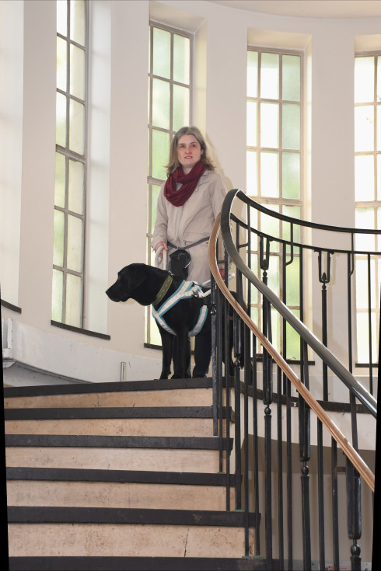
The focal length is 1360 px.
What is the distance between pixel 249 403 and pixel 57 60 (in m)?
3.63

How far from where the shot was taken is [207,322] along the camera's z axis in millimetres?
6899

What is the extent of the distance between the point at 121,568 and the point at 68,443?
50.9 inches

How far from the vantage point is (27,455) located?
220 inches

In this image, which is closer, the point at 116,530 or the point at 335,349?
the point at 116,530

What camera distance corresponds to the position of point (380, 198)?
38.7 ft

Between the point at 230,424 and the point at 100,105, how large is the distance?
4859mm

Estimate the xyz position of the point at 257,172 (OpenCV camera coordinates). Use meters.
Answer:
(0.58, -0.97, 11.76)

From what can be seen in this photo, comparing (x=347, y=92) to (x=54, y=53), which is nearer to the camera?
(x=54, y=53)

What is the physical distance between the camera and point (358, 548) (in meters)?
3.53

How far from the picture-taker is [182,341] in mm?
6798

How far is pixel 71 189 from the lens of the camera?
10.0 metres

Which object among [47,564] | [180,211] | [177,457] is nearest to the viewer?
[47,564]

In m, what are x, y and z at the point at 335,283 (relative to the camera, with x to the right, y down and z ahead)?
(1.18, -0.01, 11.08)

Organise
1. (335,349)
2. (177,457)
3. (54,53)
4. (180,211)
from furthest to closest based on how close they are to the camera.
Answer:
(335,349)
(54,53)
(180,211)
(177,457)

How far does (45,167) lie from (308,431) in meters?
5.42

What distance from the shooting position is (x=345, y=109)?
38.0ft

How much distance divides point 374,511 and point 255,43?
871cm

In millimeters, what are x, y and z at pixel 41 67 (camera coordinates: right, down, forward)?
(-1009, -1475, 9217)

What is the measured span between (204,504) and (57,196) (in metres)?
4.92

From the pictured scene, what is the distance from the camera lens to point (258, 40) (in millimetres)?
11775

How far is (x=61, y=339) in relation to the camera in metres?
8.91
